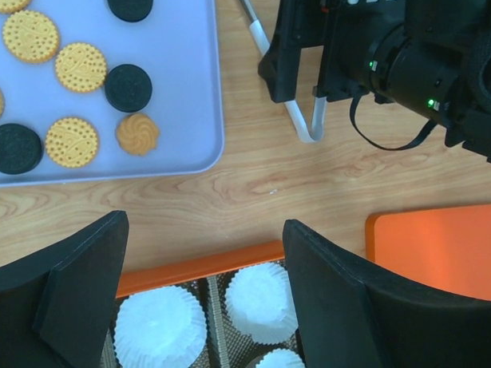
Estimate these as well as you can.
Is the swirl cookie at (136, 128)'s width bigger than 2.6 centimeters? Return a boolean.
True
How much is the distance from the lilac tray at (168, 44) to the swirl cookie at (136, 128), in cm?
9.7
